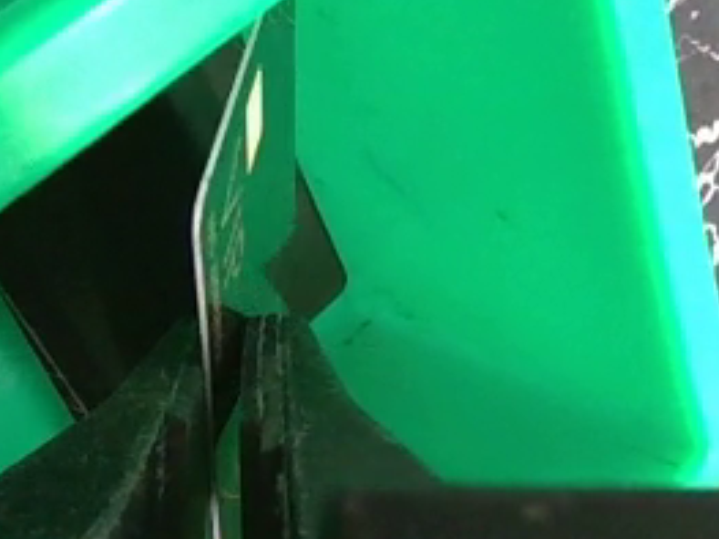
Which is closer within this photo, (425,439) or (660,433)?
(660,433)

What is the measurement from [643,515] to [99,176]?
13.2 centimetres

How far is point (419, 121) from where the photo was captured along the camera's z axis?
0.16 meters

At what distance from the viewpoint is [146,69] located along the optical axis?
0.08m

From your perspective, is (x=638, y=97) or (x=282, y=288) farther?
(x=282, y=288)

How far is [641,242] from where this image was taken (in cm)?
14.1

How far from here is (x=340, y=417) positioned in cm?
10.5

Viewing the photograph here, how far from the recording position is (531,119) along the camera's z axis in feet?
0.46

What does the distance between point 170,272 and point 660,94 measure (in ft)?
0.26

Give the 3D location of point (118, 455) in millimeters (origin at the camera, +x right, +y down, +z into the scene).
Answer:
(-21, 16, 94)

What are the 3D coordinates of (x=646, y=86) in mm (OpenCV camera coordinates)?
(34, -22, 128)

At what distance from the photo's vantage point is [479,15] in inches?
5.28

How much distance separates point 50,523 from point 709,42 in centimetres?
24.6

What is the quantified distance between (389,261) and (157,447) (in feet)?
0.33

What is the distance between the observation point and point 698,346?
0.15 metres

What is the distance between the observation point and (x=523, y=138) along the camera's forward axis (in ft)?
0.47

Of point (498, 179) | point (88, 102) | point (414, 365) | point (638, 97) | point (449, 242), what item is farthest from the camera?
point (414, 365)

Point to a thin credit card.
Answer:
[233,214]
